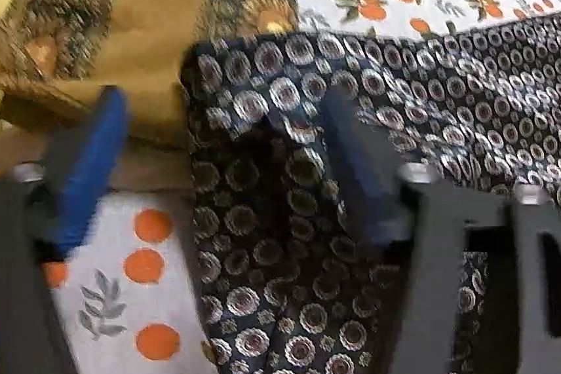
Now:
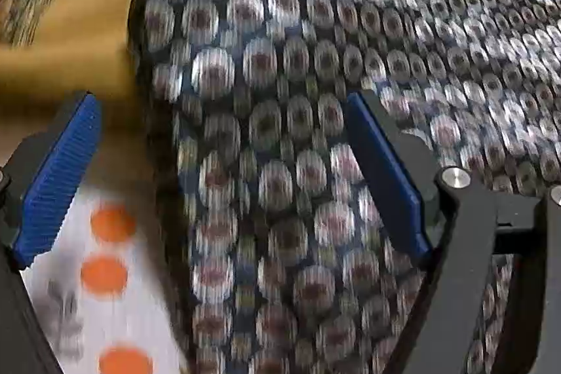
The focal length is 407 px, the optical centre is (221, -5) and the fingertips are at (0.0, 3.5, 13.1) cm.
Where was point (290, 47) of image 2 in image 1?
[306, 80]
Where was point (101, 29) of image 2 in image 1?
[153, 67]
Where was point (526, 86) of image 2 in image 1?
[512, 116]
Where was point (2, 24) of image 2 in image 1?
[61, 56]
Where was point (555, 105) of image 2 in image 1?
[534, 136]
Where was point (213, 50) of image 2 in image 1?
[247, 90]
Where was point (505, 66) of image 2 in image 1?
[496, 96]
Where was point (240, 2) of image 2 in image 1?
[267, 50]
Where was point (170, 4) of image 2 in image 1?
[217, 58]
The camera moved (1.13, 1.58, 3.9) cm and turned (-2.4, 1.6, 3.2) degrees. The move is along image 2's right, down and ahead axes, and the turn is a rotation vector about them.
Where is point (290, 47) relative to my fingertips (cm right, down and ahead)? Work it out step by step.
In image 1: (306, 80)
Lens distortion: too large to triangulate
Depth by eye ≈ 15.5 cm
Right of the camera = (x - centre x) · depth / focal length = (290 - 221) · 15.5 / 407 = 2.6 cm
Down from the camera = (y - centre y) · depth / focal length = (47 - (-5)) · 15.5 / 407 = 2.0 cm
Offset = (right, down, depth) - fingertips = (2.6, 2.0, 15.5) - (0.0, 3.5, 13.1) = (2.6, -1.5, 2.4) cm
Between the fingers? no
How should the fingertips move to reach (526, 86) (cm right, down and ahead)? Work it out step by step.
In image 1: (512, 116)
Lens distortion: too large to triangulate
Depth by eye ≈ 20.3 cm
Right of the camera ≈ 19.7 cm
Down from the camera ≈ 5.9 cm
Offset = (right, down, depth) - fingertips = (19.7, 5.9, 20.3) - (0.0, 3.5, 13.1) = (19.7, 2.4, 7.2) cm
Between the fingers? no
